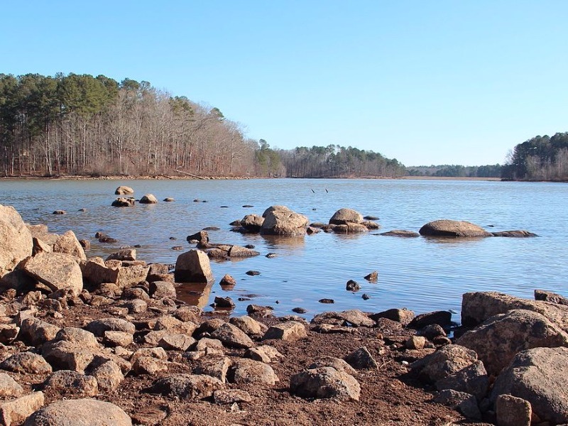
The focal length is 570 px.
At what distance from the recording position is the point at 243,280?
44.9ft

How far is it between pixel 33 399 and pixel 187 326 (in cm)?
355

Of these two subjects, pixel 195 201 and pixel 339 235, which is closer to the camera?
pixel 339 235

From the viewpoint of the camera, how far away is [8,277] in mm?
10578

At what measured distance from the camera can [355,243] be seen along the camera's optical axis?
2183 cm

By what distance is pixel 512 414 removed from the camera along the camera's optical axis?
483cm

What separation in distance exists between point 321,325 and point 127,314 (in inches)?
123

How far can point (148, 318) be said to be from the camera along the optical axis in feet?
29.2

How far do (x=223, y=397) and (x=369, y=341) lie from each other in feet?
10.8

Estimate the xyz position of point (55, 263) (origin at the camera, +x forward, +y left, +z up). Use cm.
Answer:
(1081, 434, -96)

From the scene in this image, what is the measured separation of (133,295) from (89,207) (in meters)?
27.0

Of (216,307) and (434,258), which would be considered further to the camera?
(434,258)

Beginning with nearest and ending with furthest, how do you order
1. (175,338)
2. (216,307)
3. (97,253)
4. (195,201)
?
(175,338)
(216,307)
(97,253)
(195,201)

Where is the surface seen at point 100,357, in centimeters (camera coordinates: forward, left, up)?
(593, 191, -150)

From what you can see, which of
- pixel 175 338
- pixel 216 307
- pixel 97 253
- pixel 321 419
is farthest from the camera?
pixel 97 253

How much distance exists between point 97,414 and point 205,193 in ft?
180

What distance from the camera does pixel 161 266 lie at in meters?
13.9

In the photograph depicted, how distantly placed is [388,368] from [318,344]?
1346 millimetres

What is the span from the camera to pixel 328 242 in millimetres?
21984

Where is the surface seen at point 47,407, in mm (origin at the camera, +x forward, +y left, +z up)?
(4281, 1773, -1459)

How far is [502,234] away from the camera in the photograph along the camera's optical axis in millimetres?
24844

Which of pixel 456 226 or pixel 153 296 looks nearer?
pixel 153 296

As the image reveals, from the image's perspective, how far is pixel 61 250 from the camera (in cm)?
1323
